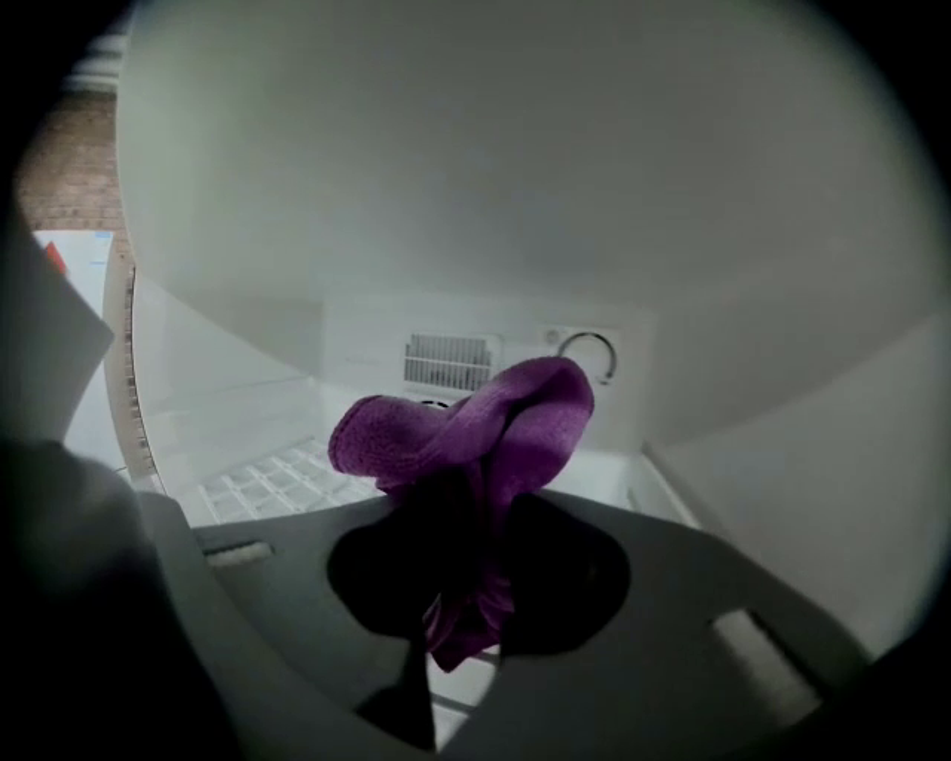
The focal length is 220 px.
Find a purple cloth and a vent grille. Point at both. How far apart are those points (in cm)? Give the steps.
Purple cloth: pixel (453, 442), depth ≈ 8.2 cm
Vent grille: pixel (453, 363), depth ≈ 18.0 cm
Offset in the image plane ≈ 3.7 cm
Depth offset = 18.0 − 8.2 = 9.8 cm
Straight-line distance = √(offset in the image plane² + depth offset²) = √(3.7² + 9.8²) = 10.5 cm
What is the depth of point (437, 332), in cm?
17.9
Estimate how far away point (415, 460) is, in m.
0.081
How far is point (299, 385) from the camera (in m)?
0.221
